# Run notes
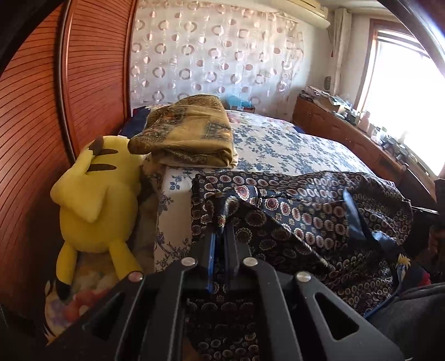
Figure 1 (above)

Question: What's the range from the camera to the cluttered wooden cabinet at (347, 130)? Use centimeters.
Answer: Seen from the camera, the cluttered wooden cabinet at (347, 130) lies at a depth of 132 cm.

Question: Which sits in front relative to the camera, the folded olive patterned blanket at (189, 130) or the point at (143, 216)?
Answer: When the folded olive patterned blanket at (189, 130) and the point at (143, 216) are compared by distance to the camera, the closer is the folded olive patterned blanket at (189, 130).

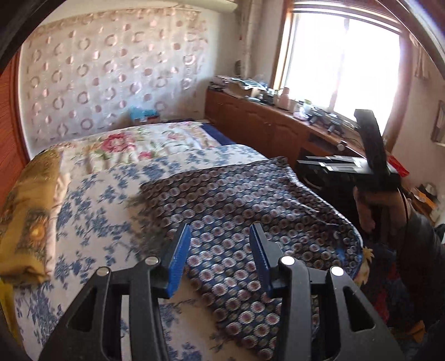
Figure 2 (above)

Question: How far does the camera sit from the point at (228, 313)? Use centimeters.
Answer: Relative to the camera, the point at (228, 313) sits at a depth of 15 cm.

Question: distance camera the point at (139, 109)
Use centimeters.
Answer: The depth at the point at (139, 109) is 168 cm.

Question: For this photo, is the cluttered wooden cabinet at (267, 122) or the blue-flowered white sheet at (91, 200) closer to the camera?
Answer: Of the blue-flowered white sheet at (91, 200) and the cluttered wooden cabinet at (267, 122), the one nearer the lens is the blue-flowered white sheet.

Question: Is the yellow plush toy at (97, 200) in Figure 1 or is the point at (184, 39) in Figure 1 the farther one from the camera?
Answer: For the yellow plush toy at (97, 200) in Figure 1 versus the point at (184, 39) in Figure 1, the deeper object is the point at (184, 39) in Figure 1.

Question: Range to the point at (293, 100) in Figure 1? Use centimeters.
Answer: The camera sees the point at (293, 100) in Figure 1 at a depth of 209 cm.

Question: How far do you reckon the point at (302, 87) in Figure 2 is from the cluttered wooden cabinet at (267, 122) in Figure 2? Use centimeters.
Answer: The point at (302, 87) in Figure 2 and the cluttered wooden cabinet at (267, 122) in Figure 2 are 66 cm apart.

